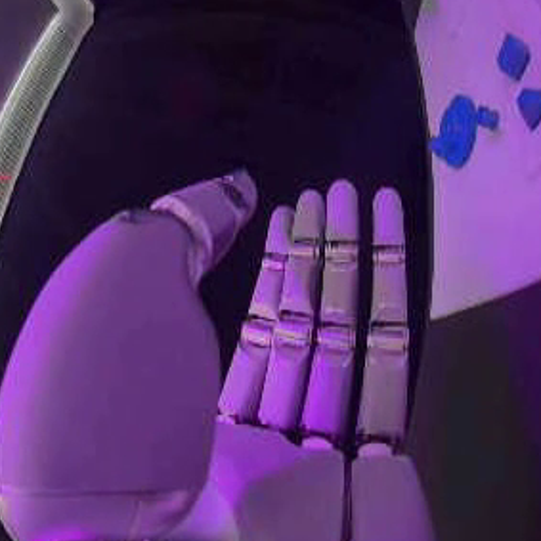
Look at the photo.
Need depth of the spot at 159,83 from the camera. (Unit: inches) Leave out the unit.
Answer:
34.5
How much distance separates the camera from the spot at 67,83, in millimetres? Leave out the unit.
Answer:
1015
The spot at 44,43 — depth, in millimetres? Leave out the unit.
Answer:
912
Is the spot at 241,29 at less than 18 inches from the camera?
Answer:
no
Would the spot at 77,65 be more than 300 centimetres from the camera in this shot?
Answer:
no
